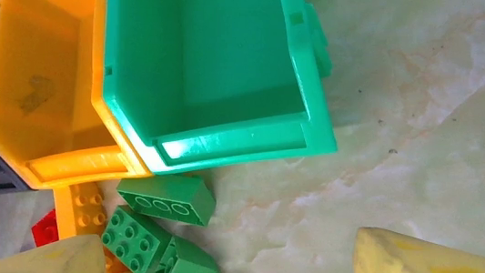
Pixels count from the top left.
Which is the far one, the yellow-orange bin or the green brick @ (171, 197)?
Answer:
The yellow-orange bin is deeper.
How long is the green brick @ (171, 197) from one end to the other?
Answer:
It's about 2.8 inches long.
